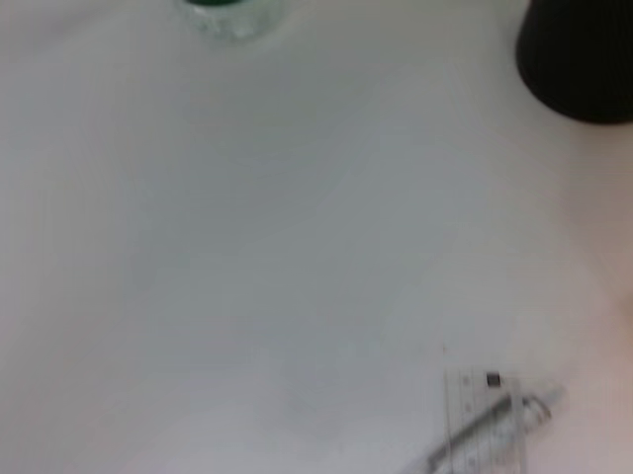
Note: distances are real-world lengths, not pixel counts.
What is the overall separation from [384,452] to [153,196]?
6.13 inches

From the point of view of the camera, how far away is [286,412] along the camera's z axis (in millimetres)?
245

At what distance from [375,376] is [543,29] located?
16.2 cm

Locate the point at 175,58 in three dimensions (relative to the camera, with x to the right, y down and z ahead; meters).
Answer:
(-0.076, -0.093, 0.312)

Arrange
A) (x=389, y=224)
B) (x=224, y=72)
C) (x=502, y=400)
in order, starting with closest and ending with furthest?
(x=502, y=400)
(x=389, y=224)
(x=224, y=72)

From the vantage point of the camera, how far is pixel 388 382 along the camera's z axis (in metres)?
0.246

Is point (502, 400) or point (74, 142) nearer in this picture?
point (502, 400)

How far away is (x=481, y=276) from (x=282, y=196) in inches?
3.82

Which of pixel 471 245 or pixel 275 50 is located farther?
pixel 275 50

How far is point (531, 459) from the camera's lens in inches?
9.12

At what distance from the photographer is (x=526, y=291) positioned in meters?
0.255

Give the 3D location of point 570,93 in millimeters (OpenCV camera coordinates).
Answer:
(109, -64, 266)

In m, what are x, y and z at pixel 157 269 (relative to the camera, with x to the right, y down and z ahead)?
(-0.075, 0.014, 0.272)

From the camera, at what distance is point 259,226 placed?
27.5 cm

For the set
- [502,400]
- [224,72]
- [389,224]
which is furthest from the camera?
[224,72]

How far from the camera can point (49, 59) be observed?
0.318 m

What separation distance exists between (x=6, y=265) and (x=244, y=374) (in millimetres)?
125

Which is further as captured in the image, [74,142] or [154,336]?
[74,142]

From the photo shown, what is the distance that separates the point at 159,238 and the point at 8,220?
0.246 ft

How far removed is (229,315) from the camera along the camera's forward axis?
0.262m

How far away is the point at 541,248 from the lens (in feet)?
0.857

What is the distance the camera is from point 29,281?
275 millimetres

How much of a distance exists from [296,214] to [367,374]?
79mm
